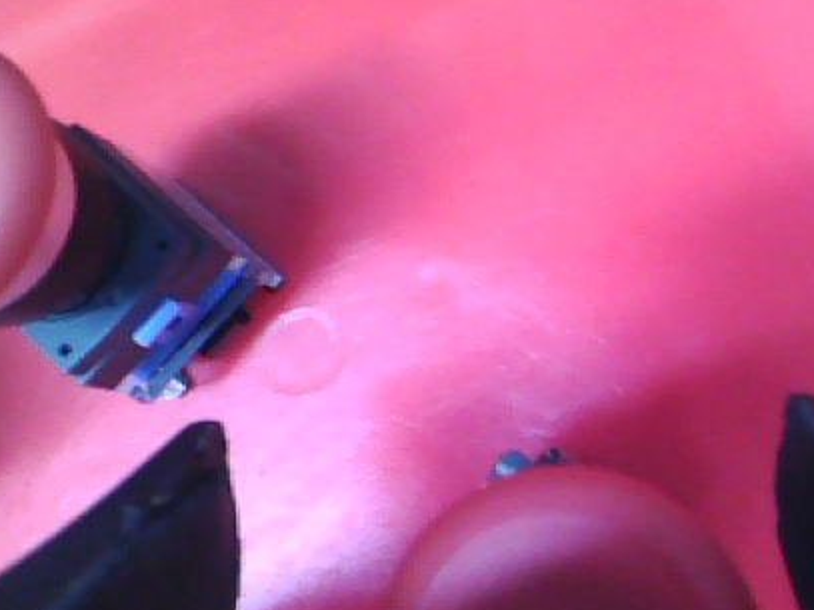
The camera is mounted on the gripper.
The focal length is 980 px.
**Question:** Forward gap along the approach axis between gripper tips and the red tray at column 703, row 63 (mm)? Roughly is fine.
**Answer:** The approach depth from the fingertips to the red tray at column 703, row 63 is about 80 mm.

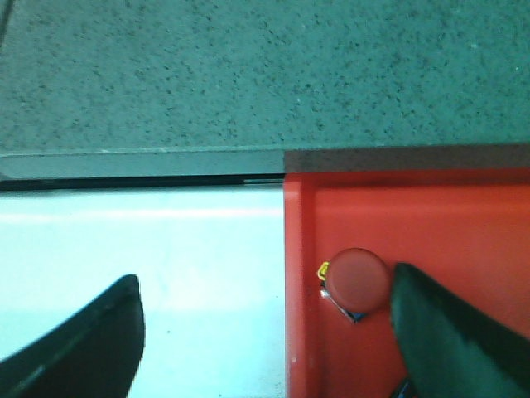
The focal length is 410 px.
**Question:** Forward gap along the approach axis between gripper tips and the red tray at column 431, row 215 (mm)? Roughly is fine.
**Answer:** The approach depth from the fingertips to the red tray at column 431, row 215 is about 199 mm.

